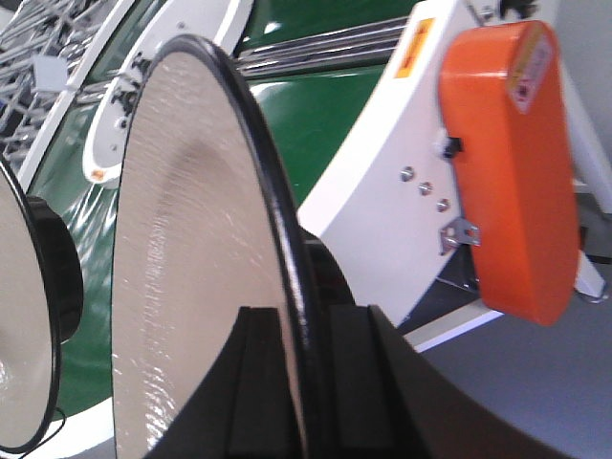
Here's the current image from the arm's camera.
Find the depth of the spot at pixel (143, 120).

206 millimeters or so.

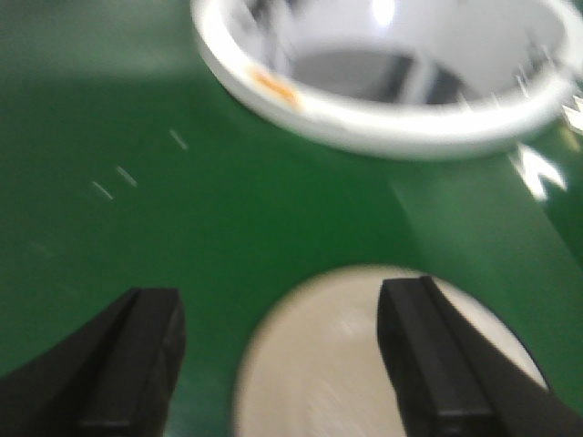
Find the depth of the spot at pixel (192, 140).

515 millimeters or so.

